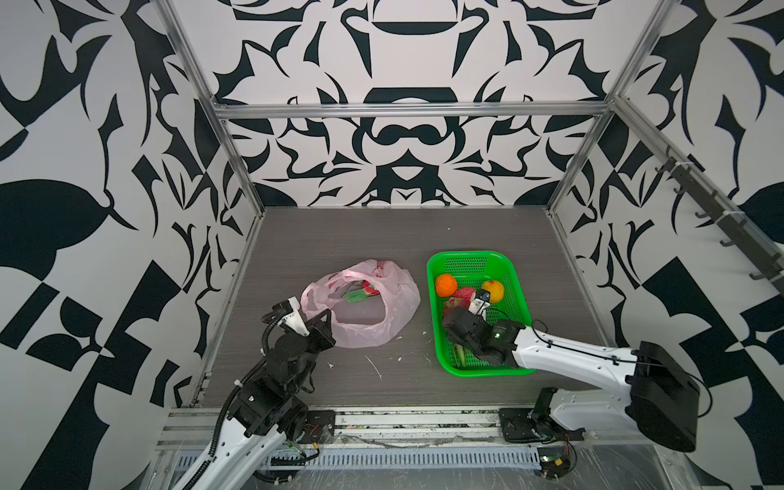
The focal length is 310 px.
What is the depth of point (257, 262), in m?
1.123
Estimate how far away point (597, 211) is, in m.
1.024
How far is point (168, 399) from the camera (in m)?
0.777
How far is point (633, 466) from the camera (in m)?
0.702
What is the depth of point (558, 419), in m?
0.624
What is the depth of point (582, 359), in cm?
49.2
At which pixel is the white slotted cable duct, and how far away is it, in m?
(488, 457), 0.716 m
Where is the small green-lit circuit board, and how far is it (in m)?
(555, 462), 0.713 m
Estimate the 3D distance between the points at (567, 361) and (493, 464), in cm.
37.9
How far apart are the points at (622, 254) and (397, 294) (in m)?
0.680
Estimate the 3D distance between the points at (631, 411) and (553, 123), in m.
0.871
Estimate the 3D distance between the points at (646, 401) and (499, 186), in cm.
92.3
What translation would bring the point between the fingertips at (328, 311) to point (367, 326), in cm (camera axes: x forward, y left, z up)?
-0.7, -9.8, -3.6
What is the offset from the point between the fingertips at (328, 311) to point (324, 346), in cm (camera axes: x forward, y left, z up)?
-8.8, -0.9, -5.6
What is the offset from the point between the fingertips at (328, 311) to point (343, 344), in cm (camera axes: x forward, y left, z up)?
6.7, -2.6, -10.4
